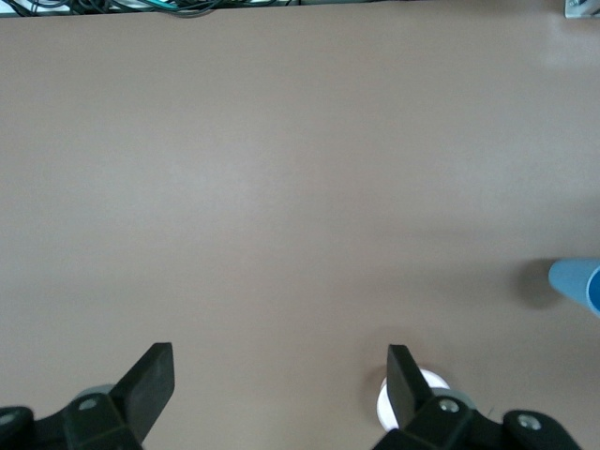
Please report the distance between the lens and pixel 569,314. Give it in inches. It's about 23.2 in away.
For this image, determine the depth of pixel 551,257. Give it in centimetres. About 58.4 cm.
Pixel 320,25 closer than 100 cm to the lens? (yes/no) yes
